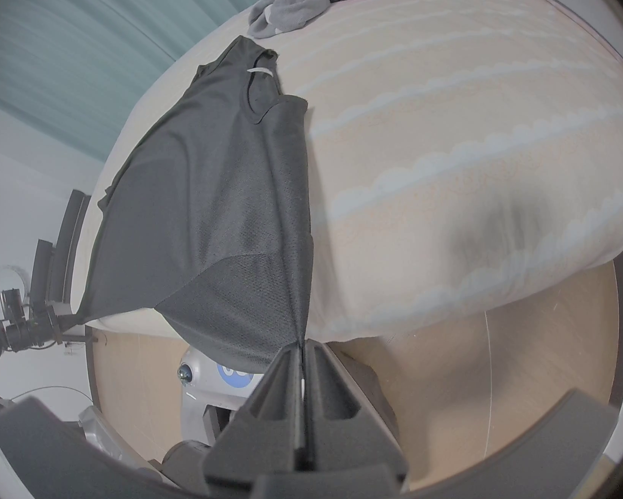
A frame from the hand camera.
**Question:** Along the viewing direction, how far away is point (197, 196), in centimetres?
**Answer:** Roughly 17.8 cm

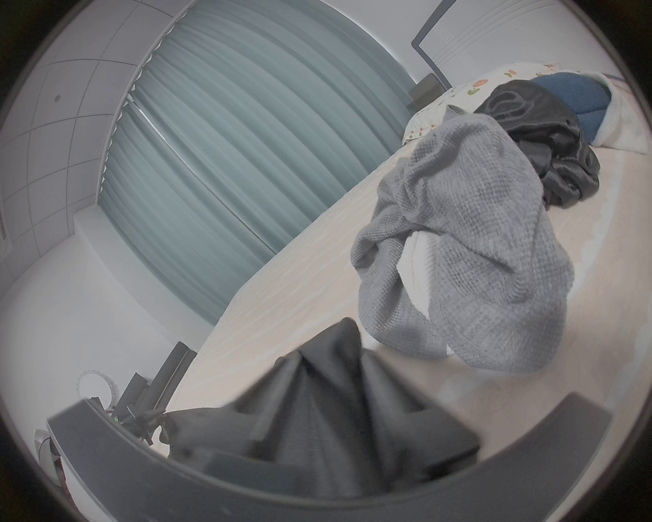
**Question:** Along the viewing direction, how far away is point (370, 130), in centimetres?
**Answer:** Roughly 101.4 cm

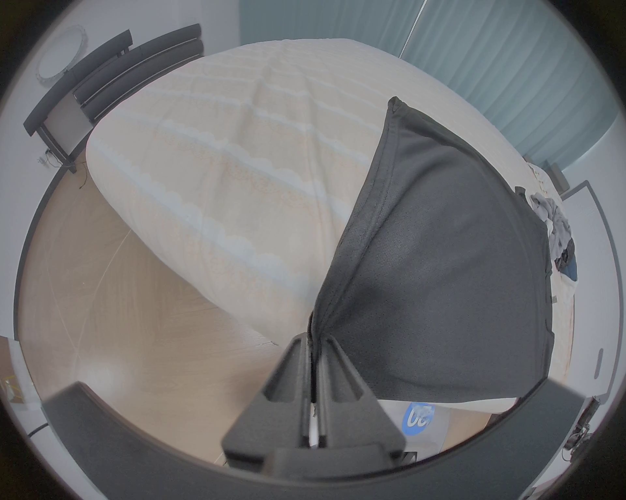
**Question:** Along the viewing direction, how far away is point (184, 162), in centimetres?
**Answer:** Roughly 13.2 cm

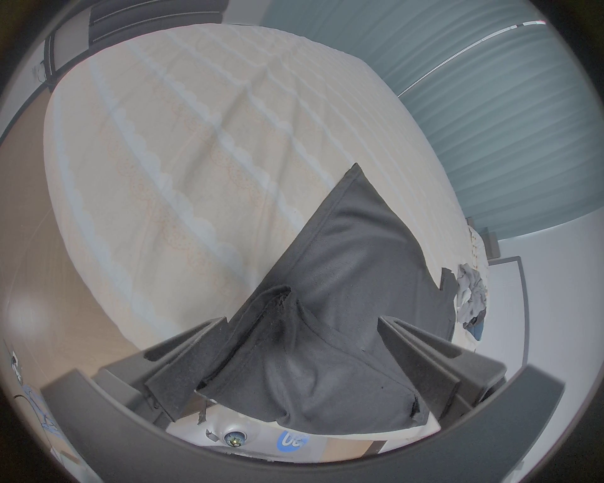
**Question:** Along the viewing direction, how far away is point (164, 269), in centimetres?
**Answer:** Roughly 9.9 cm

